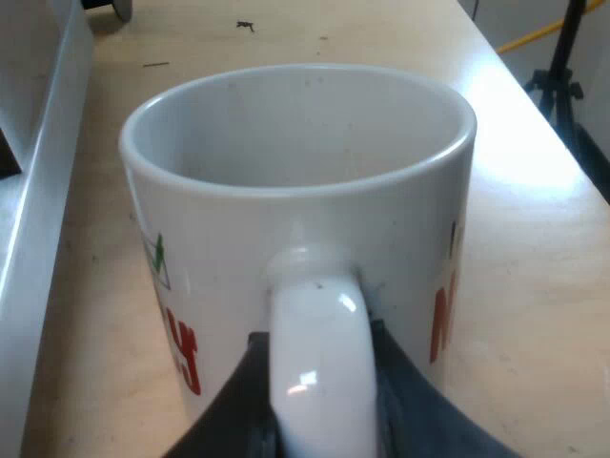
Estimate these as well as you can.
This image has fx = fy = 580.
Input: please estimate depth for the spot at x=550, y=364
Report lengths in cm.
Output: About 23.0 centimetres from the camera.
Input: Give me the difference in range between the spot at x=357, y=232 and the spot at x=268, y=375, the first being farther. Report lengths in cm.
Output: The gap is 3.3 centimetres.
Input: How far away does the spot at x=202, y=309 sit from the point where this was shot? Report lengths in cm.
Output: 13.4 centimetres.
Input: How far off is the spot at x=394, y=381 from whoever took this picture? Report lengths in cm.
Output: It's 8.7 centimetres away.
